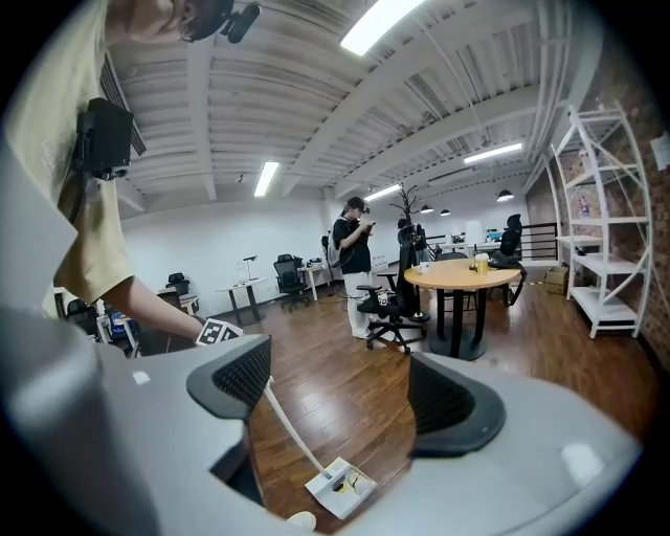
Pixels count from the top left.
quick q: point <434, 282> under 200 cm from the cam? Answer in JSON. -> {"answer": true}
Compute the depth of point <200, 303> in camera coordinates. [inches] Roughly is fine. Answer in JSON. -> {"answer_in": 107}
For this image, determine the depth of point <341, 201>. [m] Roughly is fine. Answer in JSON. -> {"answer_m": 4.78}
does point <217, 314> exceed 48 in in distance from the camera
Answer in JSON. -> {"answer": true}
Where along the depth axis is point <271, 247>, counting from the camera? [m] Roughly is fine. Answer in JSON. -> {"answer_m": 3.68}
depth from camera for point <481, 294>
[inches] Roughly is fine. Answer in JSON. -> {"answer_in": 44}
